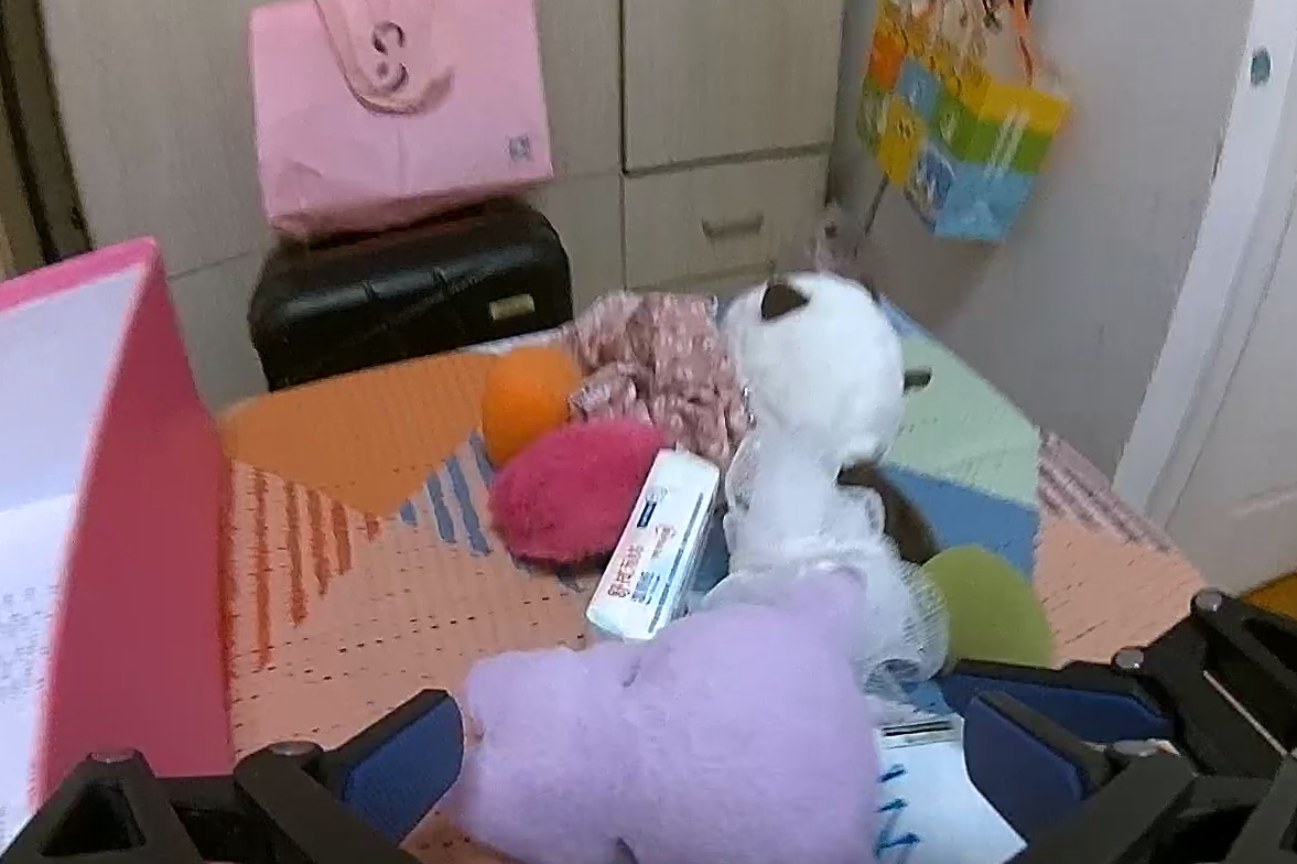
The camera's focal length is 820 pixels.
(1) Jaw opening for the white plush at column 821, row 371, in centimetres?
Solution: roughly 6.2 cm
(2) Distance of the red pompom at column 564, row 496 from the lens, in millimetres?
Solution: roughly 264 mm
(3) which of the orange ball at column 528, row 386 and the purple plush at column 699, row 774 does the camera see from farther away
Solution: the orange ball
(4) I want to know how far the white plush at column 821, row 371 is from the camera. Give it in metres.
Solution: roughly 0.295 m
